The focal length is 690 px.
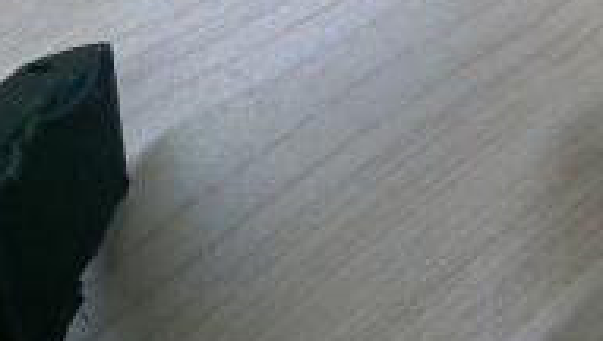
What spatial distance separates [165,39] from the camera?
0.113 m

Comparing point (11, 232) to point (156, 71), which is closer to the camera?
point (11, 232)

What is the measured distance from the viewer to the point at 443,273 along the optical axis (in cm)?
10.0

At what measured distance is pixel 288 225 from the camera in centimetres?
10.3

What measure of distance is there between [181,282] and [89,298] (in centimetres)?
1.3

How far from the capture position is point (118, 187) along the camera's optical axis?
9.5 centimetres

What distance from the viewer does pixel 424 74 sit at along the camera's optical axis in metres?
0.109

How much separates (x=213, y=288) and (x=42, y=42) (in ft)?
0.164

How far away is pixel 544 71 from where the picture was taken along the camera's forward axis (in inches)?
4.27

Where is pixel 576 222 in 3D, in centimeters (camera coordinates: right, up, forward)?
(4.1, -0.8, 10.1)

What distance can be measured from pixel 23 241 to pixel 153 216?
3.7 centimetres

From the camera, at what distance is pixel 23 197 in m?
0.067

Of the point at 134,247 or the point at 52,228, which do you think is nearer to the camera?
the point at 52,228

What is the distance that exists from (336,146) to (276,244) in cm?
1.7

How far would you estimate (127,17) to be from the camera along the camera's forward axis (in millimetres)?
114

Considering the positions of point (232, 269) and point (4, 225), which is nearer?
point (4, 225)

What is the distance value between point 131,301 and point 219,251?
0.046 ft

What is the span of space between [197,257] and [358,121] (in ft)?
0.104

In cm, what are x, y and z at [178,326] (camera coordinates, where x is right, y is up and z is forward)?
(-1.7, -2.1, 9.9)

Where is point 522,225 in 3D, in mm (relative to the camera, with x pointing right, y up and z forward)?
(33, -8, 101)

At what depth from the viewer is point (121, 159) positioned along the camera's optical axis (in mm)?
93
